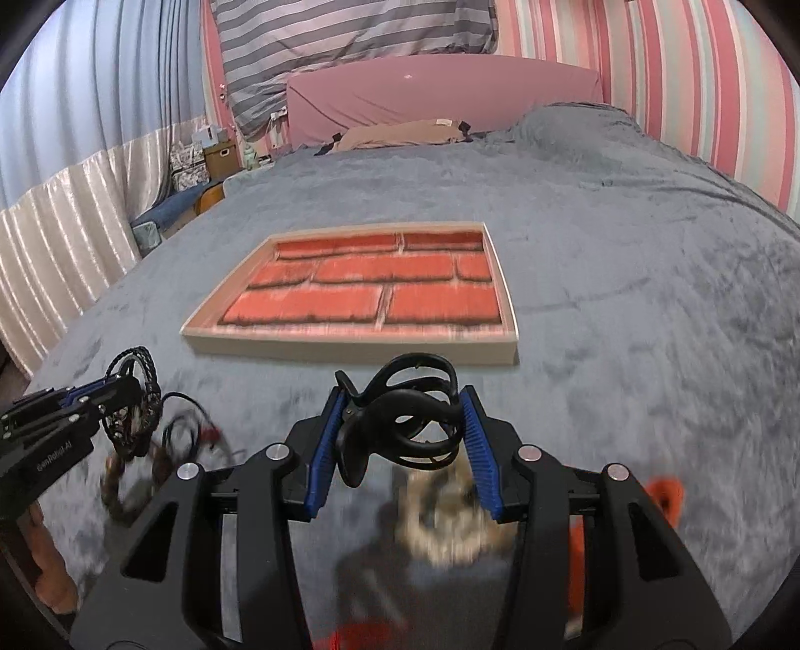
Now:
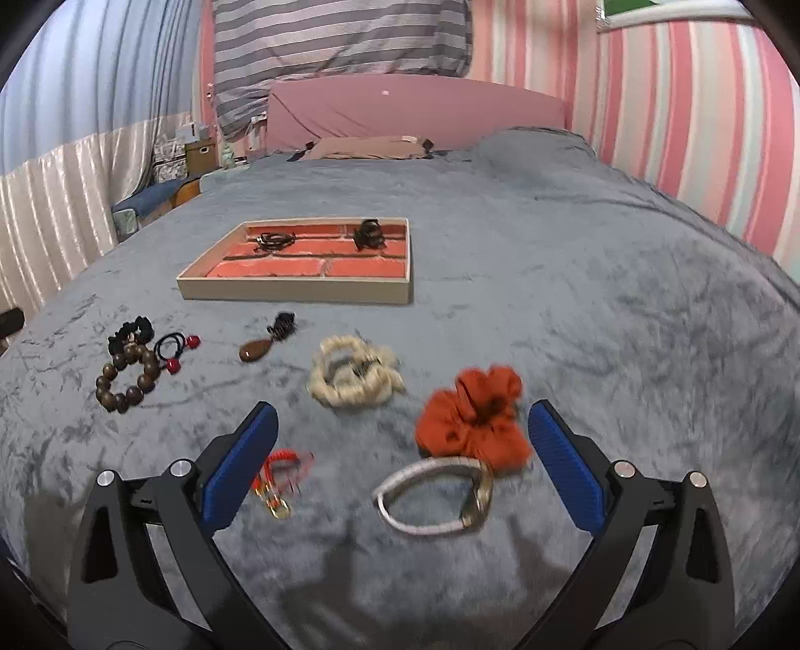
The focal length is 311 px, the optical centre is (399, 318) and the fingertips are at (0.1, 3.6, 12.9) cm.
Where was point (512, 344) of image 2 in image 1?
[650, 412]
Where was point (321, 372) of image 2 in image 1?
[416, 508]
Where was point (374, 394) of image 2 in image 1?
[499, 539]
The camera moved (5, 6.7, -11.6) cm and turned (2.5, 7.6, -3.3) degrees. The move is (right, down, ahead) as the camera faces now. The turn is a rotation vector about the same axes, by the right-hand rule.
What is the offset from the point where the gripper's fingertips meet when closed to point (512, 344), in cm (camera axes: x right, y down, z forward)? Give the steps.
Match in image 1: (650, 412)
Lens distortion: too large to triangulate
Depth ≈ 31.8 cm
Right of the camera ≈ 12.1 cm
Down from the camera ≈ 2.8 cm
Offset = (right, down, depth) - fingertips = (12.1, 2.8, 31.8) - (0.1, 3.6, 12.9) = (12.0, -0.8, 18.9) cm
Between the fingers? no
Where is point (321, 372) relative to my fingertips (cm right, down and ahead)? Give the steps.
Match in image 1: (416, 508)
Lens distortion: too large to triangulate
Depth ≈ 25.8 cm
Right of the camera ≈ -6.7 cm
Down from the camera ≈ 4.6 cm
Offset = (right, down, depth) - fingertips = (-6.7, 4.6, 25.8) - (0.1, 3.6, 12.9) = (-6.8, 1.0, 12.9) cm
Between the fingers? no
